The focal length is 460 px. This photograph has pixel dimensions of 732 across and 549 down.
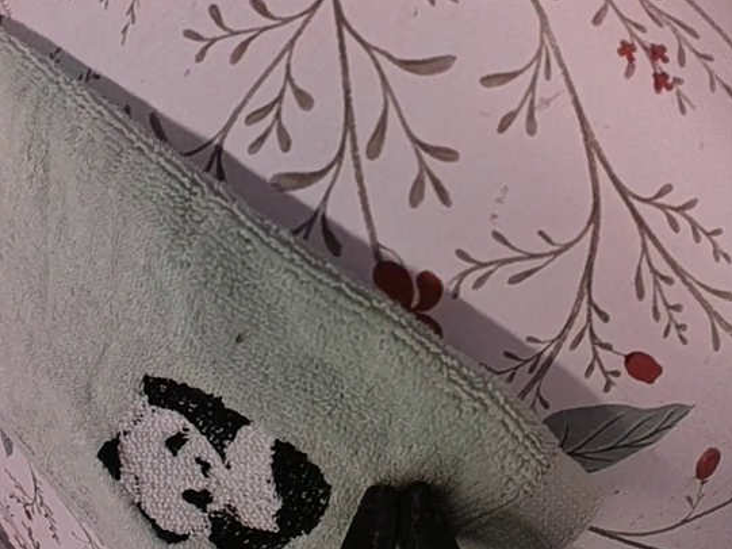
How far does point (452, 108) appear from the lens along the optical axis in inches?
3.15

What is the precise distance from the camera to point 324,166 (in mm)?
89

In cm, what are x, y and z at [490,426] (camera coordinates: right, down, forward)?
(2.3, 2.9, 8.3)

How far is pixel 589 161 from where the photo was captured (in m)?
0.075

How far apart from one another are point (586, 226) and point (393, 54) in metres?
0.049

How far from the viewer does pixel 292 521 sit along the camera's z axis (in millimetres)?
101

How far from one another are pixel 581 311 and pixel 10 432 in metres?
0.204

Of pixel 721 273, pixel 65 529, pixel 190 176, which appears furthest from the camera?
pixel 65 529

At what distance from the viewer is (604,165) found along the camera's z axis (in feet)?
0.242

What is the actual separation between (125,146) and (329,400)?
0.247ft

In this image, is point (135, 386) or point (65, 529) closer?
point (135, 386)

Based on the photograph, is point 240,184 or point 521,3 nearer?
point 521,3

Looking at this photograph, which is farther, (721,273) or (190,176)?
(190,176)

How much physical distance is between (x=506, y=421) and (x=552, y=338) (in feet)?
0.059

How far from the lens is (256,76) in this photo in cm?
9.0

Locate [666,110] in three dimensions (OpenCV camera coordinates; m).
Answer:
(0.055, -0.030, 0.068)

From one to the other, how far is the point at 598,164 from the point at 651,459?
0.062 meters

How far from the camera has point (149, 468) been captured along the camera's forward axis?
113 mm

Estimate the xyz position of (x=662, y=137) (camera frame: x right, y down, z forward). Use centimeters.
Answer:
(5.4, -2.5, 7.0)

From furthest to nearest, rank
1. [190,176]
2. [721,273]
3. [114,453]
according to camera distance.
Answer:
[114,453] > [190,176] > [721,273]

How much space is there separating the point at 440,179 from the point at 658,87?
46mm

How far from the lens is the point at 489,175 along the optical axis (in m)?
0.080

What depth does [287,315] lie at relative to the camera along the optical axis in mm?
91
